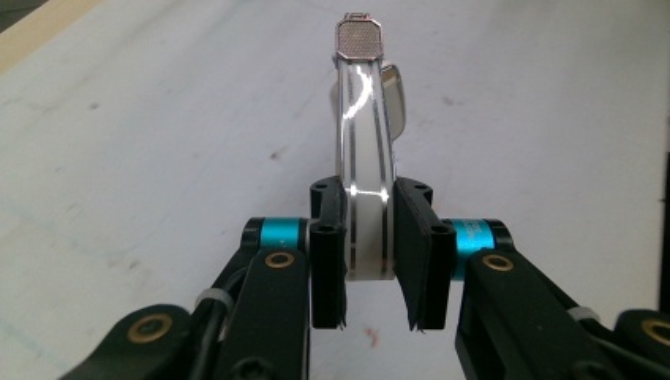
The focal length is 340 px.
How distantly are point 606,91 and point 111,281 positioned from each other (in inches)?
15.82

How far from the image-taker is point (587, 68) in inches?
11.83

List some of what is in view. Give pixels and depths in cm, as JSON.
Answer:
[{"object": "shiny curved metal clip", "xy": [365, 159], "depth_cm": 9.0}]

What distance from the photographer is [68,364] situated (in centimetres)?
18.9

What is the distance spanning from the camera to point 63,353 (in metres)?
0.19

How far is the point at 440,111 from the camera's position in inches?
10.87

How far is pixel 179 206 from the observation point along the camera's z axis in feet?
0.77

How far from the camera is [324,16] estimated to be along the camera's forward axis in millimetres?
328

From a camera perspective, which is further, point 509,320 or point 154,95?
point 154,95

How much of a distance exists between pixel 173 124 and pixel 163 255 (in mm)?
106

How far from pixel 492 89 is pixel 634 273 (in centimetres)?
16.6

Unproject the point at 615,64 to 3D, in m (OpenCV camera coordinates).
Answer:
(0.250, -0.112, 0.304)

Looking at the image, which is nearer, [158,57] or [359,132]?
[359,132]

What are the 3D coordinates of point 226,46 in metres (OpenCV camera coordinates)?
(-0.098, -0.129, 0.308)

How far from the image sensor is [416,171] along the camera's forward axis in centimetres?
24.9

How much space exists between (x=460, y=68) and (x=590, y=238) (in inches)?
6.57

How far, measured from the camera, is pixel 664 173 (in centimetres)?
25.2

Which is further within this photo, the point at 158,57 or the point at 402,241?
the point at 158,57
